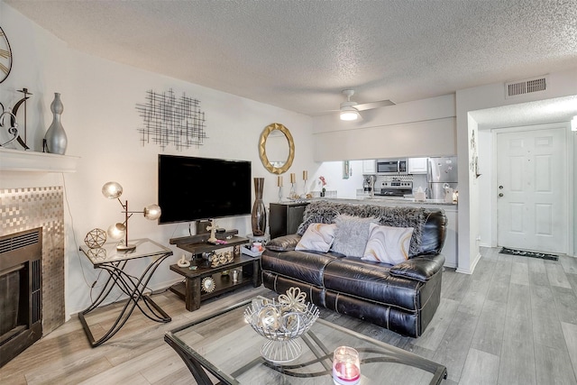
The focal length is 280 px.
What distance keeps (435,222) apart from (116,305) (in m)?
3.28

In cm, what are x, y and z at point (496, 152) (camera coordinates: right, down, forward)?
(377, -72, 509)

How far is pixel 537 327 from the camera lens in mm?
2377

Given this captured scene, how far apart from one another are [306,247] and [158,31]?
94.3 inches

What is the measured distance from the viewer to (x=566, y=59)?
2.81 meters

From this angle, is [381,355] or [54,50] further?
[54,50]

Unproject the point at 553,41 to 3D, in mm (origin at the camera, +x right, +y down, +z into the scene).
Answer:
(2277, -1303, 2416)

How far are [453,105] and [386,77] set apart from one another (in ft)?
4.38

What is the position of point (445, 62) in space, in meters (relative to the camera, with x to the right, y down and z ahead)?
(1.61, -1.33, 2.88)

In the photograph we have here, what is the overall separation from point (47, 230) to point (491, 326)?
3841 millimetres

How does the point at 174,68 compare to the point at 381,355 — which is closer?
the point at 381,355

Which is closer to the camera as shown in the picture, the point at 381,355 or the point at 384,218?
the point at 381,355

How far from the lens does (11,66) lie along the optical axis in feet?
6.66

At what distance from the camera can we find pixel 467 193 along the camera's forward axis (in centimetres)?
372

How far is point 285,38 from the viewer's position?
2.36 m

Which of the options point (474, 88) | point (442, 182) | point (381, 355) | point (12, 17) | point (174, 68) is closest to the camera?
point (381, 355)

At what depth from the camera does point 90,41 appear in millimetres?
2424

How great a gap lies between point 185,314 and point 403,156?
3.76 metres

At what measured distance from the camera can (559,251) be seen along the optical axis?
180 inches

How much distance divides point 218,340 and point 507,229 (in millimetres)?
5436

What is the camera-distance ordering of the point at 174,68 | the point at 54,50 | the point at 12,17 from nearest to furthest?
the point at 12,17 < the point at 54,50 < the point at 174,68

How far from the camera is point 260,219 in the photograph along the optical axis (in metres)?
3.83

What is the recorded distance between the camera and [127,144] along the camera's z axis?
9.78ft
